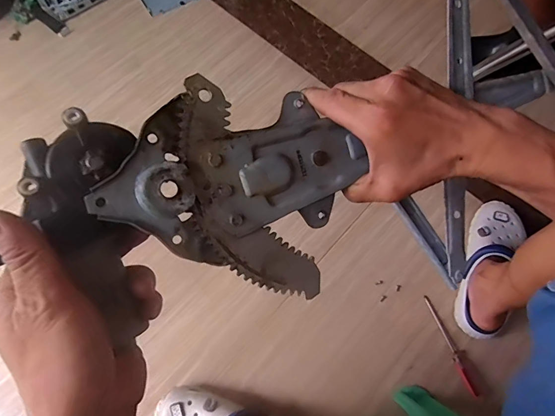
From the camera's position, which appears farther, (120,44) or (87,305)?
(120,44)

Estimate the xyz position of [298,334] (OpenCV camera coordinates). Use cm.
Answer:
(4.5, 25.9, 79.0)

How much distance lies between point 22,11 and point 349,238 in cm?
102.1

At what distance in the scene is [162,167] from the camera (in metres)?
0.24

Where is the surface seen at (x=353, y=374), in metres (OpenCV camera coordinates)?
(0.154, 0.331, 0.761)

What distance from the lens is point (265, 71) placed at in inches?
37.94

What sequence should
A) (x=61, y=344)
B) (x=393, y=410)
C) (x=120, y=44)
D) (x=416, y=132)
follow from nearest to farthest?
(x=61, y=344) < (x=416, y=132) < (x=393, y=410) < (x=120, y=44)

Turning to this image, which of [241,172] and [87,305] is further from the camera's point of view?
[241,172]

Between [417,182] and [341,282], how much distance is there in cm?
55.0

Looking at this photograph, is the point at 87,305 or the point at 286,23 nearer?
the point at 87,305

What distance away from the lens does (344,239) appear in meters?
0.81

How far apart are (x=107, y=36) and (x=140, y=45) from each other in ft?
0.31

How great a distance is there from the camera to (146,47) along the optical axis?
1.01 meters

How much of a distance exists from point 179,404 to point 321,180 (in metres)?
0.56

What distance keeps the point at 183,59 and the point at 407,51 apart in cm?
57.7

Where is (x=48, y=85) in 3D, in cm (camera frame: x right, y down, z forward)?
(-54.5, -29.6, 97.5)

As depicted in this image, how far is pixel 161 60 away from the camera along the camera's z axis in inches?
38.77

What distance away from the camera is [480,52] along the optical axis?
2.944ft

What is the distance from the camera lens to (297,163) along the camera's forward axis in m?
0.29

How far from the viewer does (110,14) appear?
1.05m

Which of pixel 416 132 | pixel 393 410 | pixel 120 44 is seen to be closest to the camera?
pixel 416 132

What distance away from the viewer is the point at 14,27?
3.446 ft

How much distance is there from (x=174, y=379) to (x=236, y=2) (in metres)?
0.93
